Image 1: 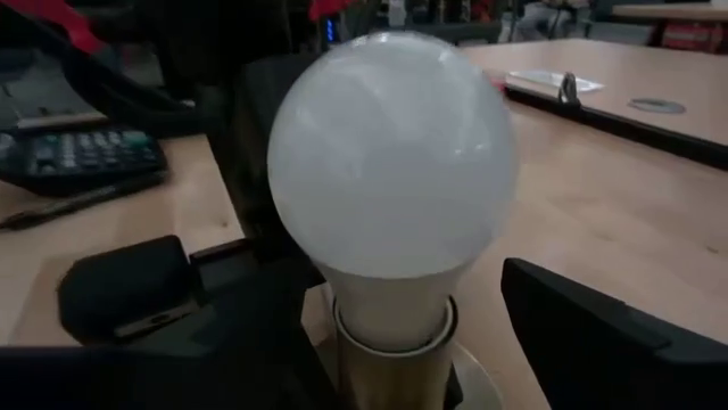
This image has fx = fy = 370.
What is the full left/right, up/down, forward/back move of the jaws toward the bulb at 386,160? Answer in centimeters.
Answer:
left: 1 centimeter / up: 4 centimeters / back: 2 centimeters
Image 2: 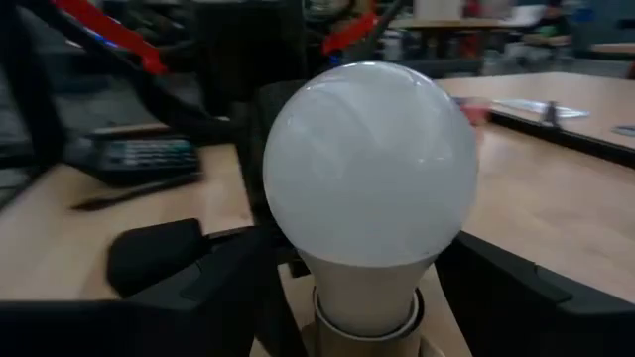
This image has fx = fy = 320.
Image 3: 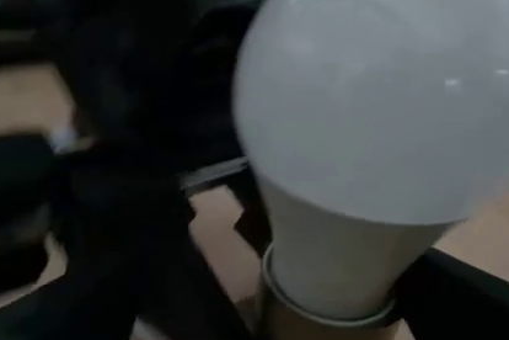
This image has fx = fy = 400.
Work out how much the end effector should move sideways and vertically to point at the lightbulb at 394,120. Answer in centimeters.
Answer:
right: 2 centimeters / up: 4 centimeters
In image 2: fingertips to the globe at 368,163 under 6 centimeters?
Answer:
yes
